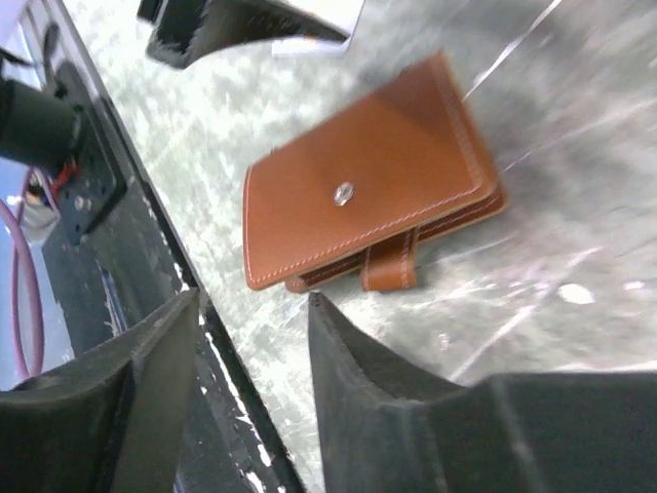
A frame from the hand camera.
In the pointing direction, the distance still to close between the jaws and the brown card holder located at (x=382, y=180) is 4.5 centimetres.
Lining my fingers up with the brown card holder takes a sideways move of 4.9 centimetres to the right.
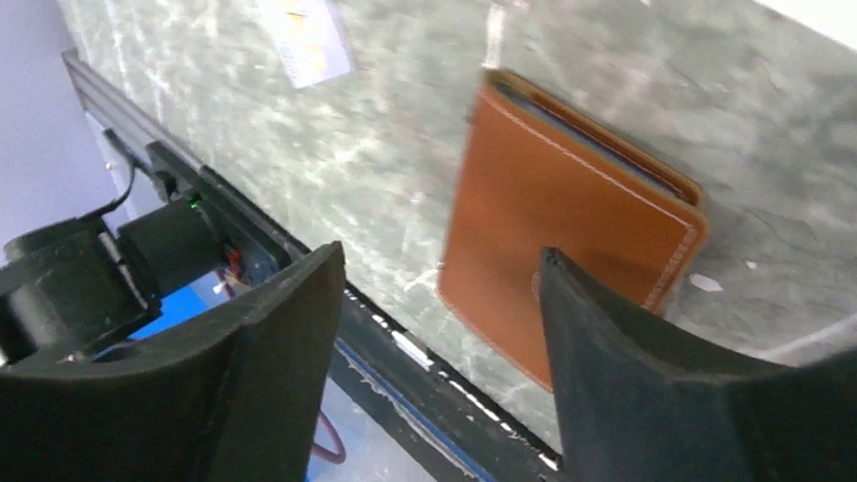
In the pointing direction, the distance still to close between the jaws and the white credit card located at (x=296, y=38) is 12.4 centimetres.
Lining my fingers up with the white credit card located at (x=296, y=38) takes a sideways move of 6.8 centimetres to the left.
